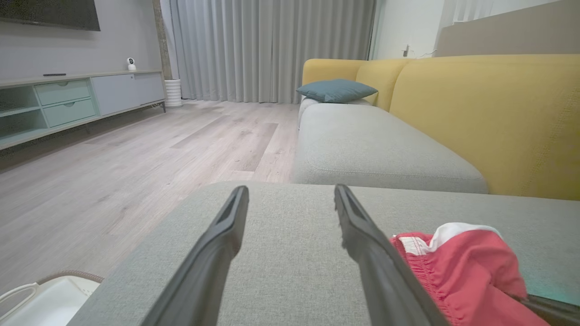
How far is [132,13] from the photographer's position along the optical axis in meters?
2.449

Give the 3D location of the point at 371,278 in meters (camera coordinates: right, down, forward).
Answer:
(0.025, 0.033, 0.068)

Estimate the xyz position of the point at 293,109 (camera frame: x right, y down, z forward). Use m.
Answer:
(0.046, -0.920, 3.200)

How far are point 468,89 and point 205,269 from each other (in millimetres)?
1047

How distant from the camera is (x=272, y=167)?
1.405m

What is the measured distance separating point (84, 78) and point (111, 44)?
86.6 centimetres

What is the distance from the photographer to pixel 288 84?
11.714 feet

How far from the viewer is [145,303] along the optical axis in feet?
0.769

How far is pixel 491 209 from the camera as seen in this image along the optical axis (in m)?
0.391

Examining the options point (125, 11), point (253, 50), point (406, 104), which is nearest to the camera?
point (406, 104)

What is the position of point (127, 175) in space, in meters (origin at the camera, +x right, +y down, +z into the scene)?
(-0.943, 0.015, 1.260)

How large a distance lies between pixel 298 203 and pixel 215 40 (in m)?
3.802

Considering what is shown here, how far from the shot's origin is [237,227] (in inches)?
3.29

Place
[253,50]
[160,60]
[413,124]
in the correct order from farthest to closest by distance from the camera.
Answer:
1. [253,50]
2. [160,60]
3. [413,124]

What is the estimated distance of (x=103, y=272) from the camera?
2.236 ft

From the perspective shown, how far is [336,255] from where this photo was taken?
0.945ft

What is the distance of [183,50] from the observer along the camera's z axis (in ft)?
11.282

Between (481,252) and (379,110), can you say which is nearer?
(481,252)

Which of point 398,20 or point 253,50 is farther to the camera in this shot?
point 253,50

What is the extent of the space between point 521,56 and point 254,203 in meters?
0.925

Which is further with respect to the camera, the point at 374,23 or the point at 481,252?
the point at 374,23

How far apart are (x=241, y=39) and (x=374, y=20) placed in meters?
1.951

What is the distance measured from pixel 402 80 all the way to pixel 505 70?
0.759 meters
